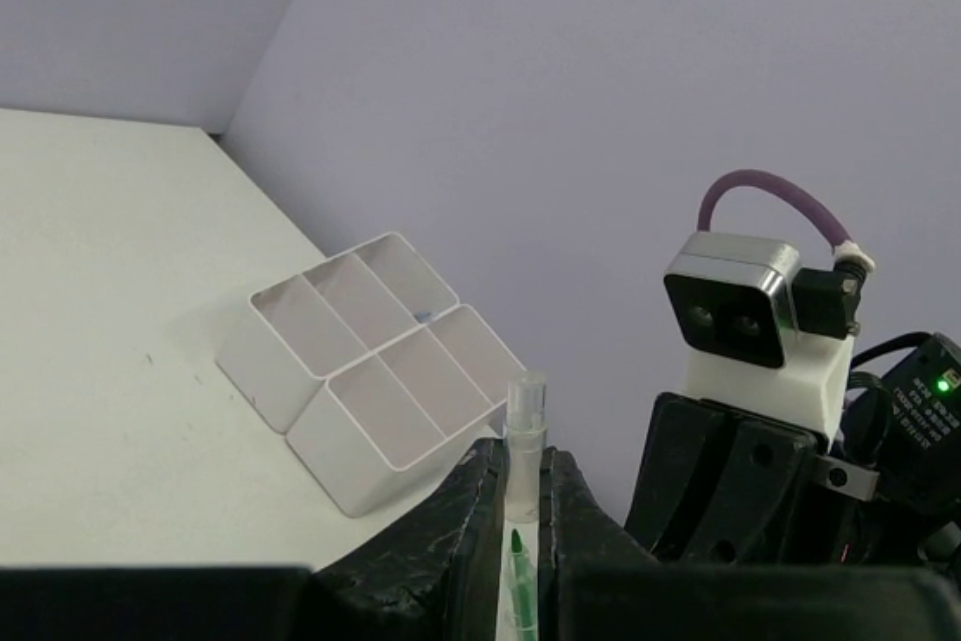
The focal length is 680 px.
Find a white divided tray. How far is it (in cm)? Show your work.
Position in the image: (360, 356)
Edges: (287, 436), (453, 294)
Apparent span = √((453 - 287)² + (436 - 294)²) = 218 px
Actual span ≈ 19.0 cm
Distance from the camera = focal length × actual span / apparent span = 680 × 19.0 / 218 = 59.3 cm
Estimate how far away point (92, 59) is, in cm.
63.1
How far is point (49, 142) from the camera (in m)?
0.61
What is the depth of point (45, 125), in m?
0.62
